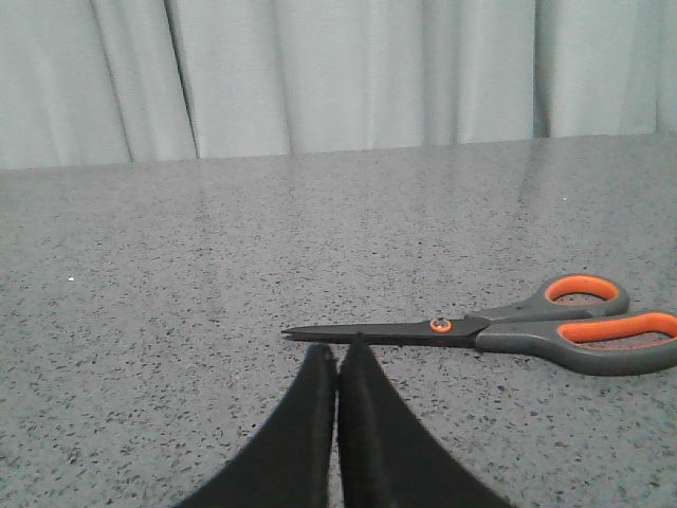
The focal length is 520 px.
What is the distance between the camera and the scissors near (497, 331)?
10.1 inches.
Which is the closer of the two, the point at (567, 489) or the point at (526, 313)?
The point at (567, 489).
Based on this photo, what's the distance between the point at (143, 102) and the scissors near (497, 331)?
18.2 inches.
